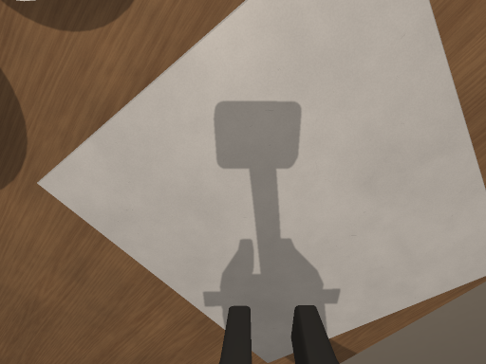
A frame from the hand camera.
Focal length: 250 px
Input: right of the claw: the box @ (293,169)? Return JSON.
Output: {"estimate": true}
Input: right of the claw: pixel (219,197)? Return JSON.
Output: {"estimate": false}
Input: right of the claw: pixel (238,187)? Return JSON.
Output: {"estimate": false}
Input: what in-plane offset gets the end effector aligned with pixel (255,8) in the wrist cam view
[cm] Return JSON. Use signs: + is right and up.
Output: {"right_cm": -0.6, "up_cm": 11.4}
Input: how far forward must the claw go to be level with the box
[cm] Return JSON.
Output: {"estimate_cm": 7.2}
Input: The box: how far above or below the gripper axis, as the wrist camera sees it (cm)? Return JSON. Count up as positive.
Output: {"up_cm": 3.5}
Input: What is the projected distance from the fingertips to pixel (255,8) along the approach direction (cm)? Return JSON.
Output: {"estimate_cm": 7.2}
